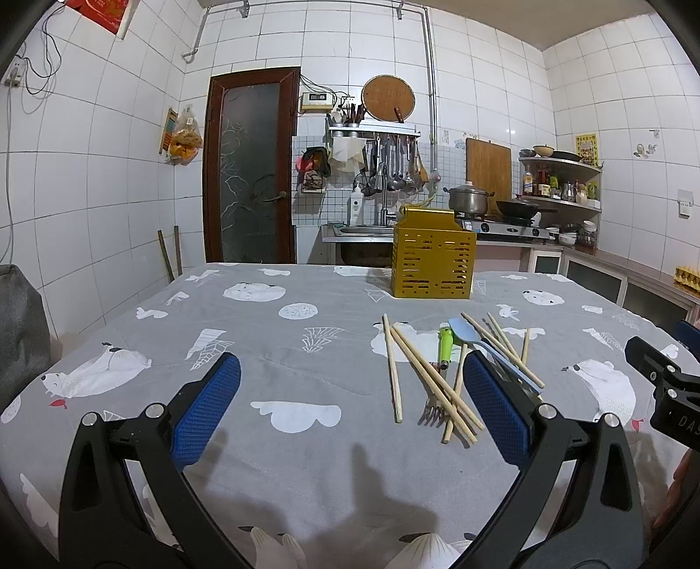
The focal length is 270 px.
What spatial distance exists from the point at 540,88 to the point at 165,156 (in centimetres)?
317.2

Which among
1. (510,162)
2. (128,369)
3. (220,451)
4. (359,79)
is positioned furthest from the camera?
(510,162)

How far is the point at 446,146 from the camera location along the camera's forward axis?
167.0cm

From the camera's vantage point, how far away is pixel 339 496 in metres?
0.13

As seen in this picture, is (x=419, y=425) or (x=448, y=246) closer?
(x=419, y=425)

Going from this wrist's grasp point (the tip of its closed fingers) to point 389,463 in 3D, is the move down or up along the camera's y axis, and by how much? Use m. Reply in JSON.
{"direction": "down", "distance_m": 0.099}

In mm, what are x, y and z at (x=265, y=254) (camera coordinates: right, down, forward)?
(-574, -164, 1780)

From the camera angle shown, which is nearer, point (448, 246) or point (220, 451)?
point (220, 451)

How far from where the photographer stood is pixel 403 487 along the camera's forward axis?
0.14 meters

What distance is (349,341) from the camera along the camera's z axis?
1.102 feet

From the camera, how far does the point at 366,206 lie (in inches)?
67.25

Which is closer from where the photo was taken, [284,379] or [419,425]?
[419,425]

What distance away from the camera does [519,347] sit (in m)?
0.31

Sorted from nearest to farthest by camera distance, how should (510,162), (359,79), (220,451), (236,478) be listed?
(236,478)
(220,451)
(359,79)
(510,162)

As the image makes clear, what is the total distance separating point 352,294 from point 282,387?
275 millimetres

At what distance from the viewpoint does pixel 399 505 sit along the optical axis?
12.5 cm

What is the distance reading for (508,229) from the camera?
1.35 metres

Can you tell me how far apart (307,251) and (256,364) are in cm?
154.0

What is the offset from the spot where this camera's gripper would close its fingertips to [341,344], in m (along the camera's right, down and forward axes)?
(-0.010, 0.047, 0.199)

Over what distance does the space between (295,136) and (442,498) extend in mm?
1831

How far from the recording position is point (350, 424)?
201 millimetres

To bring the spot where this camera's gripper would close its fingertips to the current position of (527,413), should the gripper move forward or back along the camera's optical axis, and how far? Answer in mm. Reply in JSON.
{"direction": "back", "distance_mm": 71}

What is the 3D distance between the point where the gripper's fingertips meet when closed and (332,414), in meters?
0.12

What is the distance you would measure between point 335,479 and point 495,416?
0.13m

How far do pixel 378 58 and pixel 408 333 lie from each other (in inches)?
77.28

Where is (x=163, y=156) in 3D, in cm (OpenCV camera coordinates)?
(-122.8, -80.8, 133.6)

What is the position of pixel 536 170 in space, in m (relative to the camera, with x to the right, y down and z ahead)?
(1.503, -0.871, 1.672)
